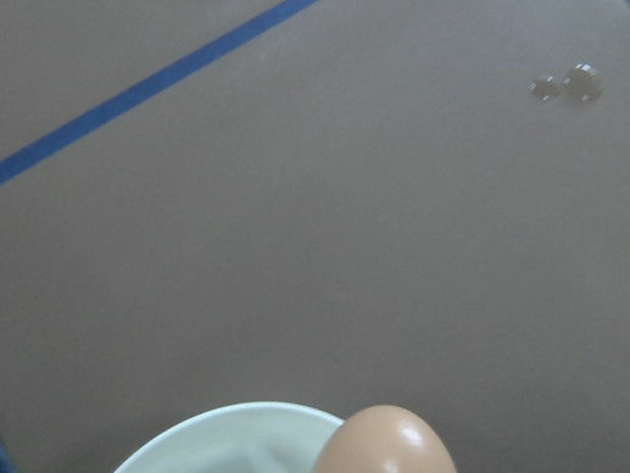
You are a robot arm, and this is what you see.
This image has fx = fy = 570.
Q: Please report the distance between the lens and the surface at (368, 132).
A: 11.1 inches or so.
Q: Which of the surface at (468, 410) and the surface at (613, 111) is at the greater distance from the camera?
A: That's the surface at (613, 111).
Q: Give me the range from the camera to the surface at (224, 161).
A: 10.6 inches.
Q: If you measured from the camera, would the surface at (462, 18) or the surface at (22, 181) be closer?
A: Closer: the surface at (22, 181)
